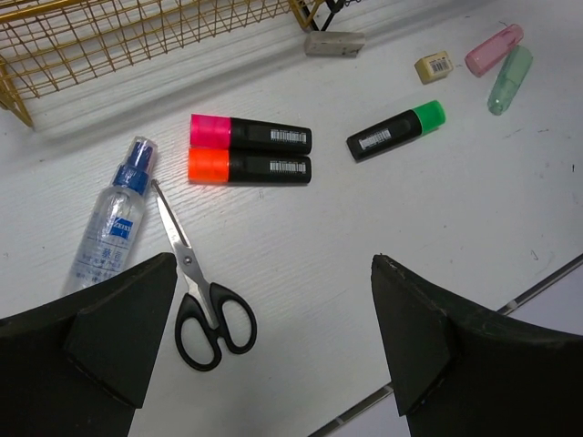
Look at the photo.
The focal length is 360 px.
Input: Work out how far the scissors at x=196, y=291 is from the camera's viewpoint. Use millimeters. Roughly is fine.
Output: 290
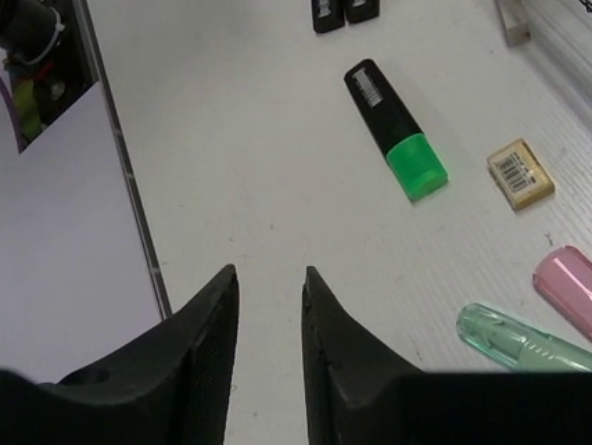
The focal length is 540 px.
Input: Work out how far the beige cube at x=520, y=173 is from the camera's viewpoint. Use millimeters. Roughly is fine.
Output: 291
